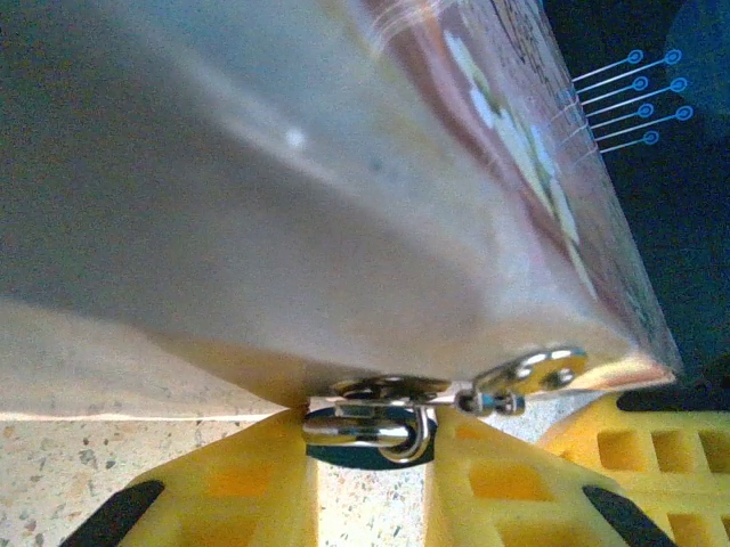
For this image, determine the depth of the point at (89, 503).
Somewhere near 0.108 m.
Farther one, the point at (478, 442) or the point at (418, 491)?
The point at (418, 491).
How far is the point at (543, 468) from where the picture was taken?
Estimated at 0.068 m.
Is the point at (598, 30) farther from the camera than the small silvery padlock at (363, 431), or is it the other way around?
The more distant is the point at (598, 30).
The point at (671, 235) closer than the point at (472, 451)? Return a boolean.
false
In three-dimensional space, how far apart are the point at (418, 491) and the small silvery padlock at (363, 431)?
I get 0.159 m.
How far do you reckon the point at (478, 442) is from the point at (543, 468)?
Somewhere around 0.011 m.
